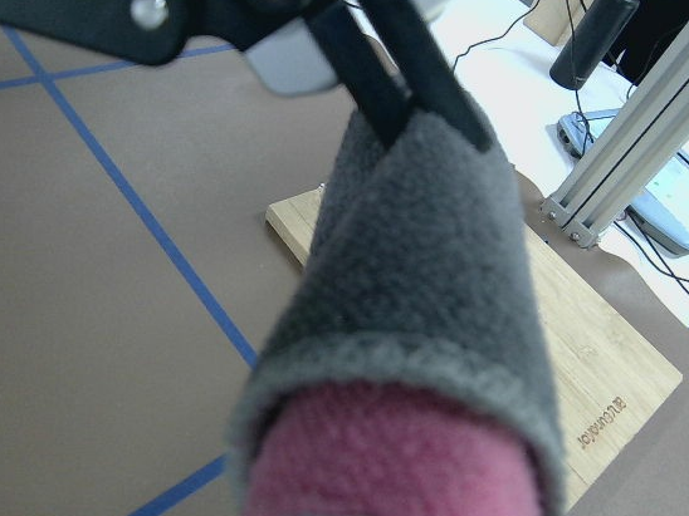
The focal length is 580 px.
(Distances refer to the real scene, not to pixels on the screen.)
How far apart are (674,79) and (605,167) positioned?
4.00 inches

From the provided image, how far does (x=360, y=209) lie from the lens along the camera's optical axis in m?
0.102

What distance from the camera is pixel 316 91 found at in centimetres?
12.8

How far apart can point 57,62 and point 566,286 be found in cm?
53.8

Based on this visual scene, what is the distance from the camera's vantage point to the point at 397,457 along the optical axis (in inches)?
2.96

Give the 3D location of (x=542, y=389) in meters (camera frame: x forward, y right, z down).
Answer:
(0.084, 0.029, 0.019)

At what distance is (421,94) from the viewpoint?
0.375ft

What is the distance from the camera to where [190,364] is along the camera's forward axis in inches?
16.19

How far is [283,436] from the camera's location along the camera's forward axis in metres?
0.085

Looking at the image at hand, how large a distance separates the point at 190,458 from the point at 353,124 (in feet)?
0.988

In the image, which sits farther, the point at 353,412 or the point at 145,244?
the point at 145,244

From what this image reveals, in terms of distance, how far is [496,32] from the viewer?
3.794 ft

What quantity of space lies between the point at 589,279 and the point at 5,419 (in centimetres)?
51.1

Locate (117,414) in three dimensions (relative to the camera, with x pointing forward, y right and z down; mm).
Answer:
(376, -144, 100)

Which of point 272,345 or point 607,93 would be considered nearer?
point 272,345

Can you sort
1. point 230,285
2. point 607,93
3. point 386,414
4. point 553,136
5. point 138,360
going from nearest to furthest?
1. point 386,414
2. point 138,360
3. point 230,285
4. point 553,136
5. point 607,93

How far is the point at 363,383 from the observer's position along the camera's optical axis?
0.081 m

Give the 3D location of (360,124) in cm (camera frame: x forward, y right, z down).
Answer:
(13.2, 0.4, -3.1)

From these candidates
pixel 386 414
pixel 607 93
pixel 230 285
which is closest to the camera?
pixel 386 414

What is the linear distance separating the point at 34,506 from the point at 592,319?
45.7cm

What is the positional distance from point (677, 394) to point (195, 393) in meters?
0.423

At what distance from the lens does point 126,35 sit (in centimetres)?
10.9
